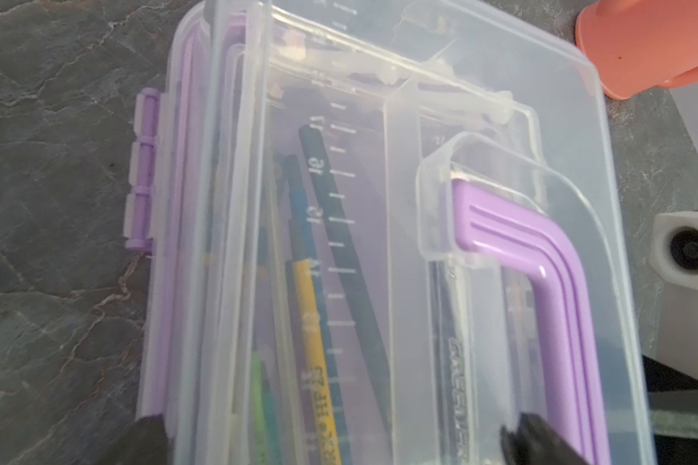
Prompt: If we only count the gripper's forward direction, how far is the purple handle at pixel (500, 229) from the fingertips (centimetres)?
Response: About 4.2 cm

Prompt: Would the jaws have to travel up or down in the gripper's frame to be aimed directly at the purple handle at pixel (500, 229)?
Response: Up

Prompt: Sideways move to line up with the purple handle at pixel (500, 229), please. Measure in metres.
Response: 0.051 m right

